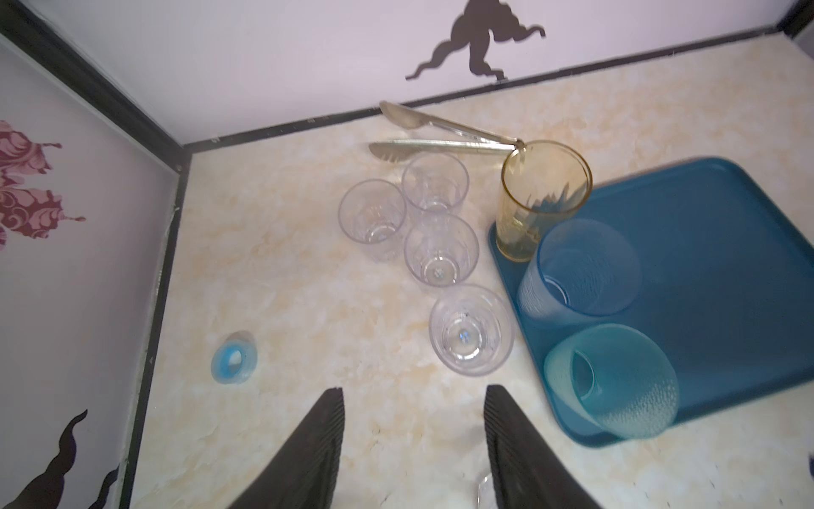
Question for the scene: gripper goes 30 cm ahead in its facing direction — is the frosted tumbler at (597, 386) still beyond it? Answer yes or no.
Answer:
no
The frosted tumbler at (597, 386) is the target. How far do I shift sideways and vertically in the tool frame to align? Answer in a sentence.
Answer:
It's 21.3 cm to the right and 19.4 cm down in the gripper's frame.
